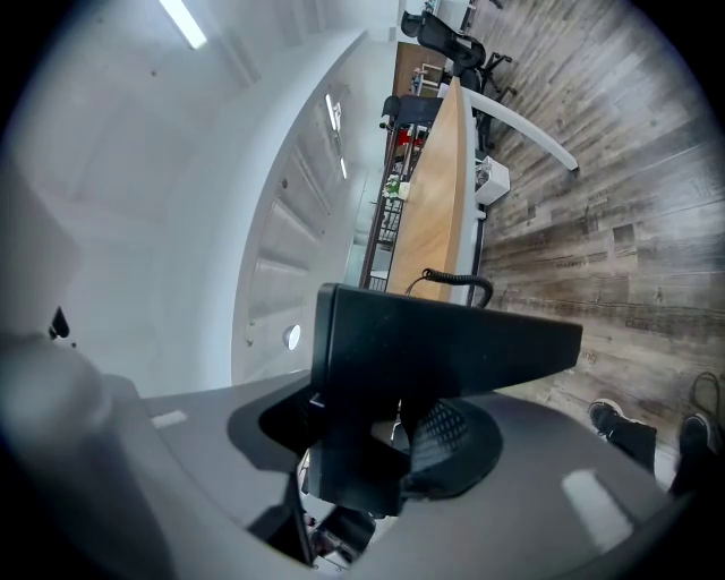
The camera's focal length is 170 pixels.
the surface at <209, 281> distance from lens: 1.48 metres
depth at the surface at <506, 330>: 0.07 metres
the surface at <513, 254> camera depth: 0.93 metres
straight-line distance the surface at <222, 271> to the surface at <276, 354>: 4.59 metres
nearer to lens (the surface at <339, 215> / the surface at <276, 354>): the surface at <276, 354>
